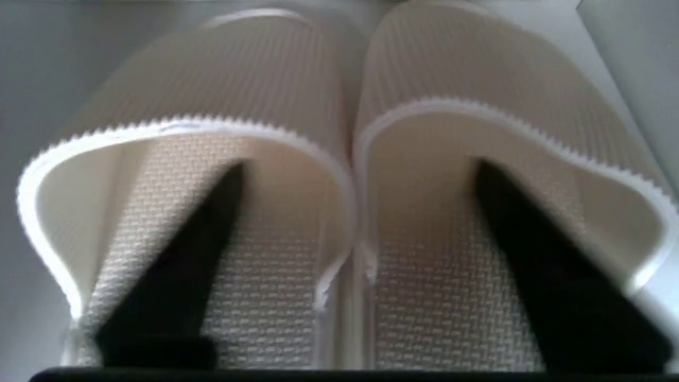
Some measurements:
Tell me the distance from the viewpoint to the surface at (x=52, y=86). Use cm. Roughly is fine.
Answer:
Around 19 cm.
